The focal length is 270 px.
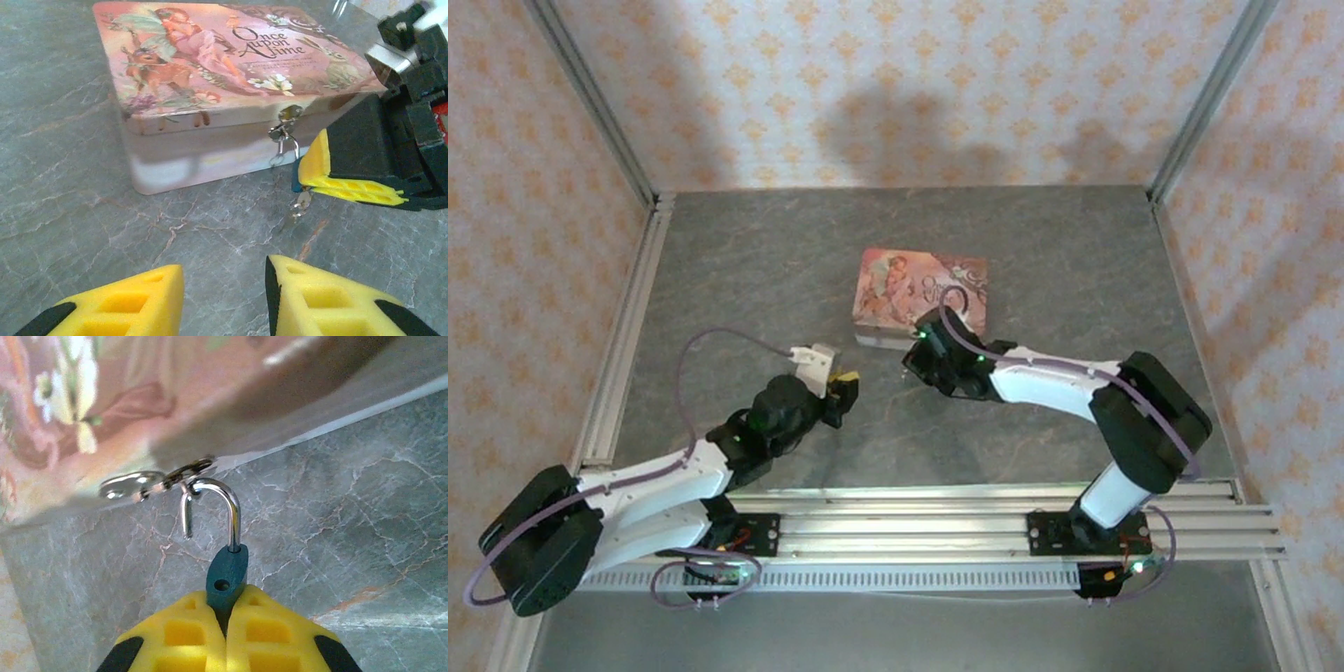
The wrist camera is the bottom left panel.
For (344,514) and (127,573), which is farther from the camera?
(127,573)

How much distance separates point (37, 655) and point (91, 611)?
27.7 cm

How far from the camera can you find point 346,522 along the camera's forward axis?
113mm

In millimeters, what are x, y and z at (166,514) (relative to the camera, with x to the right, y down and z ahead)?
(-40, 8, 183)

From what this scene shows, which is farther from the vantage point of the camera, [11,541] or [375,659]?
[11,541]

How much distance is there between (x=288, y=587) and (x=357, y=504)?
5.4 cm

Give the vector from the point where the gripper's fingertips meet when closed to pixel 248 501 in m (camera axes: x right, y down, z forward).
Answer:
(0.011, -0.036, 0.048)

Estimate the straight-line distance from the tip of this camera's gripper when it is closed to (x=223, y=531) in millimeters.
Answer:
65

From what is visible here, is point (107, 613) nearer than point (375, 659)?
No

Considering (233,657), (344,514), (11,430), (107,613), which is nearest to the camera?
(233,657)

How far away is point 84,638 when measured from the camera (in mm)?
313

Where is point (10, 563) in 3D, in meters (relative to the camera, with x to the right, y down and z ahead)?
(-0.363, 0.103, 0.455)

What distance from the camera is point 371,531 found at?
4.26 inches

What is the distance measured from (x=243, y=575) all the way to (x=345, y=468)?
0.061 meters

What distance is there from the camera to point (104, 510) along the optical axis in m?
0.232

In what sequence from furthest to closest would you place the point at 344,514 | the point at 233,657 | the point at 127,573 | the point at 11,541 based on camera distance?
the point at 11,541 → the point at 127,573 → the point at 344,514 → the point at 233,657

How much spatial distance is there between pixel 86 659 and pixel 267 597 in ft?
1.109

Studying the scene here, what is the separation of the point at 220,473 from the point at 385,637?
10.6 cm

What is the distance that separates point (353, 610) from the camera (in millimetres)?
118

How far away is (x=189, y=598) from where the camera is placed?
0.083 meters

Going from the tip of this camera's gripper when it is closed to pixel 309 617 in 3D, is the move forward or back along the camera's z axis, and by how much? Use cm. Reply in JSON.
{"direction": "forward", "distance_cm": 3.9}

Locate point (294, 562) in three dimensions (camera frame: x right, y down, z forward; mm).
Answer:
(32, 29, 132)

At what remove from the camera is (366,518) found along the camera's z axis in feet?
0.356

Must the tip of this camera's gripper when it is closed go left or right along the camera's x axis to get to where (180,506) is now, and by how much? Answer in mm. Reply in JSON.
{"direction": "left", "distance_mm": 30}

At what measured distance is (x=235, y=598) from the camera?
0.266 ft

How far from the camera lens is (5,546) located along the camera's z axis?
17.96 inches
